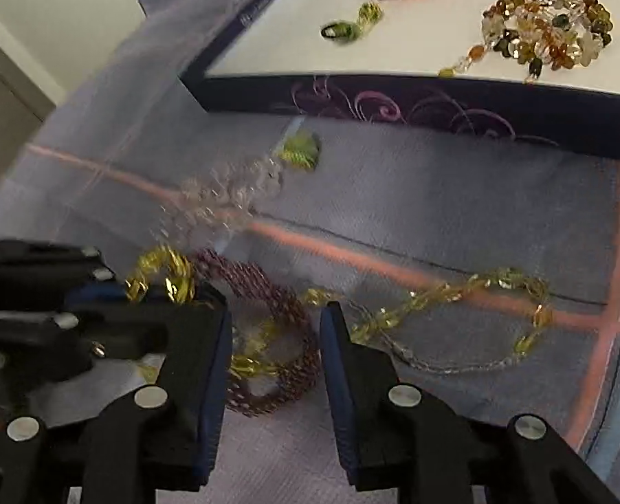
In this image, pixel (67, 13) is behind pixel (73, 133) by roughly 378 mm.
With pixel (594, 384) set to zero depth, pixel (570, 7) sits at 63 mm.
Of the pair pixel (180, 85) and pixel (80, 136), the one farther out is pixel (80, 136).
